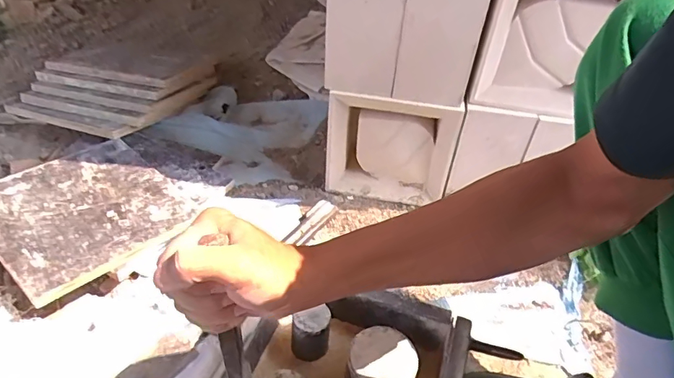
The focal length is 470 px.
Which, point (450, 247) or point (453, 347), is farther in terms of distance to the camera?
point (453, 347)

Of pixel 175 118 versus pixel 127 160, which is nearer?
pixel 127 160

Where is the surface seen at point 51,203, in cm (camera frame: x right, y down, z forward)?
(-40.5, 2.0, 67.5)

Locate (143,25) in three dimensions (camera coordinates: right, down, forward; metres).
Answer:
(-0.516, -0.437, 1.269)

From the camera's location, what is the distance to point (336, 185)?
0.811 metres

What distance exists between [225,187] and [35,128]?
0.394 metres

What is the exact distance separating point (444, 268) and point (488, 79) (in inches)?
15.95

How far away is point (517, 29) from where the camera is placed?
62.9 cm

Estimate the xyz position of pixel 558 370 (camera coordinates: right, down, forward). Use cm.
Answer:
(29.9, 24.5, 62.0)

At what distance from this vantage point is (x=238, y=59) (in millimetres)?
1165

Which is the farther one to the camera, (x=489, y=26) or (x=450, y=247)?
(x=489, y=26)

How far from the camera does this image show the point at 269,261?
0.296m

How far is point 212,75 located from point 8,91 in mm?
403

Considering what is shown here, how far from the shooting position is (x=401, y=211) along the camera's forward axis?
0.805 meters

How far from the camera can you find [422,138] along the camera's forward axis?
742 millimetres

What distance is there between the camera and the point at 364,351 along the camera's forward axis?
19.41 inches

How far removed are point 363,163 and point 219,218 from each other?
0.506m

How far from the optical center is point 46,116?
0.805 metres

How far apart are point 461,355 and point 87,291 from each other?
0.506 metres

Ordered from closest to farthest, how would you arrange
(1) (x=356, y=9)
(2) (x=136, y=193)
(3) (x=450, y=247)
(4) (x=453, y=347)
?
(3) (x=450, y=247) < (4) (x=453, y=347) < (1) (x=356, y=9) < (2) (x=136, y=193)

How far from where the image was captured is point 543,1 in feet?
1.979

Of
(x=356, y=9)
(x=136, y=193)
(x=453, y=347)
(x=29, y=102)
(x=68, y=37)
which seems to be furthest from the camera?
(x=68, y=37)

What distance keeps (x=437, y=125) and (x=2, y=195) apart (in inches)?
25.03
